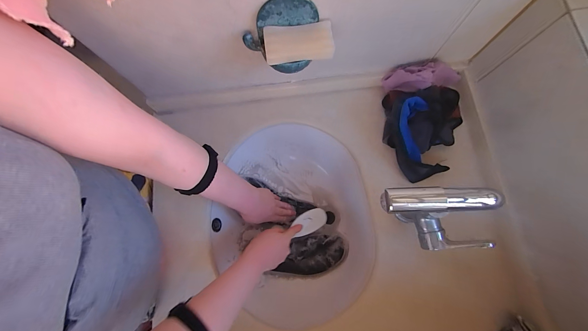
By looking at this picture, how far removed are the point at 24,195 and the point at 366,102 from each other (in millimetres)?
545

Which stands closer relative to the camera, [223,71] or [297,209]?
[223,71]

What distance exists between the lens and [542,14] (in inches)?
14.74

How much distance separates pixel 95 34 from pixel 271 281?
0.572 metres

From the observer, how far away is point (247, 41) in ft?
1.255

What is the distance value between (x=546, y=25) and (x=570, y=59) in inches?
2.48

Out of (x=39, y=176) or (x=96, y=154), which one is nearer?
(x=39, y=176)

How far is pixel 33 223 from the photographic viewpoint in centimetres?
20.7

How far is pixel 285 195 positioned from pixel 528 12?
578 mm

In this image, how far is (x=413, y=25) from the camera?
16.68 inches

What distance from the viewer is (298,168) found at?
0.680 meters

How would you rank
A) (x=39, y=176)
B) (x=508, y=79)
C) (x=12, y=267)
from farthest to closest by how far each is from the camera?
(x=508, y=79), (x=39, y=176), (x=12, y=267)

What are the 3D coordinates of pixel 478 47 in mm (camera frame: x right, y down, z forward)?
(353, -225, 475)

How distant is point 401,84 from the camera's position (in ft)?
1.672

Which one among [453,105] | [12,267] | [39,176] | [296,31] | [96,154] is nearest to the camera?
[12,267]

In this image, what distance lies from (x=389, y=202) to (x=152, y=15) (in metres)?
0.392

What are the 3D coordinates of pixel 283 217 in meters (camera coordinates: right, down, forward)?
(-0.028, 0.132, 0.632)

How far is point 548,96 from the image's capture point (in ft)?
1.326

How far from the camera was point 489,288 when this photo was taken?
47.7 cm

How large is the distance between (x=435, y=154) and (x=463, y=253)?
211 mm

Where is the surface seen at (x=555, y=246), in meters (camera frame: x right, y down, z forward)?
(0.439, 0.135, 0.418)

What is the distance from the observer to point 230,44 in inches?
16.01

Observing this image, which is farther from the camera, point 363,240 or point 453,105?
point 363,240
